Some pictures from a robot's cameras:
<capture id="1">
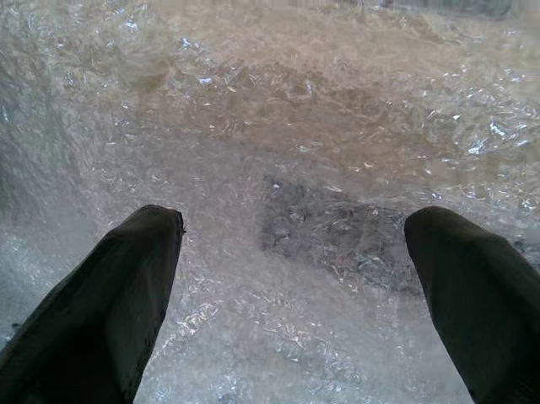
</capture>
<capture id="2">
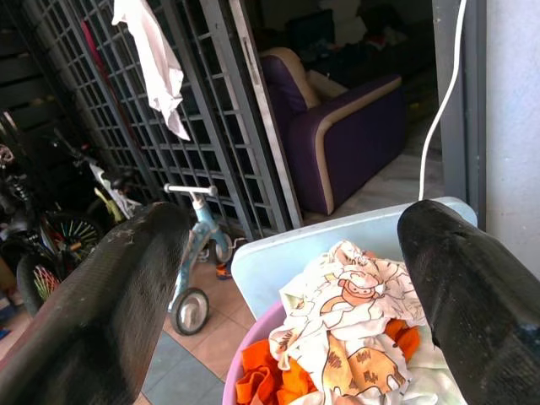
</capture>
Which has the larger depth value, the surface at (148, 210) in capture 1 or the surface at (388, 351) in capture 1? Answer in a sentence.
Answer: Comparing how far the surface at (148, 210) in capture 1 and the surface at (388, 351) in capture 1 are from the camera, the farther is the surface at (388, 351) in capture 1.
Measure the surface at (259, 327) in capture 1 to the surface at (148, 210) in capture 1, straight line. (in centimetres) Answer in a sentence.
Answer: As the crow flies, the surface at (259, 327) in capture 1 to the surface at (148, 210) in capture 1 is 10.4 cm.
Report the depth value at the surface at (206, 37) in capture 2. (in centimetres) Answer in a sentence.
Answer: From where the picture was taken, the surface at (206, 37) in capture 2 is about 129.6 cm away.
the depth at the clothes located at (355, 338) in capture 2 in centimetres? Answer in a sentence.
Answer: The clothes located at (355, 338) in capture 2 has a depth from the camera of 36.3 cm.
